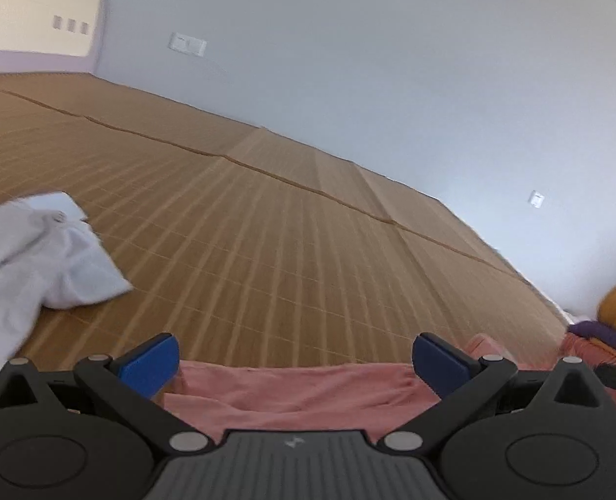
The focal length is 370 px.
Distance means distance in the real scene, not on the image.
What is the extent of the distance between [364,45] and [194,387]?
170.0cm

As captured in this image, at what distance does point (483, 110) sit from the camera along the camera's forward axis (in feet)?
5.308

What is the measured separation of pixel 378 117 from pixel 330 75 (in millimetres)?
305

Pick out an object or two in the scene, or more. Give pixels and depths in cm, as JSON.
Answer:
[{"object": "grey wall", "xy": [396, 39], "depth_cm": 150.4}, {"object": "pink garment", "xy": [298, 395], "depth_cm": 26.2}, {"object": "woven bamboo mat", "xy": [298, 231], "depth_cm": 57.5}]

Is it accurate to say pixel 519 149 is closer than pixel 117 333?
No

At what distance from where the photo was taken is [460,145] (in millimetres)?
1690

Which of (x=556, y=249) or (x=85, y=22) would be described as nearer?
(x=85, y=22)

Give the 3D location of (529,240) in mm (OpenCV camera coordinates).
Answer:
(1303, -50, 1876)

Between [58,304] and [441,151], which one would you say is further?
[441,151]

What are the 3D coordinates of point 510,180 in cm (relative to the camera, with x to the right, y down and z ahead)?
(109.8, -37.1, 174.7)

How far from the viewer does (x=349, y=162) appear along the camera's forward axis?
167.9cm

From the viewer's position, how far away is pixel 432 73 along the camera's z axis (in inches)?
61.41

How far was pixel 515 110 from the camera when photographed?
1.606 m

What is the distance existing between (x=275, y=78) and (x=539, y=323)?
4.875 feet

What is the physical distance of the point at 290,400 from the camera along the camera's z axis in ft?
0.841

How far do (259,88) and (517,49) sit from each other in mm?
1362

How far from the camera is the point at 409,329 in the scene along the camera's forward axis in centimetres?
42.5

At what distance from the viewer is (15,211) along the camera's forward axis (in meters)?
0.258
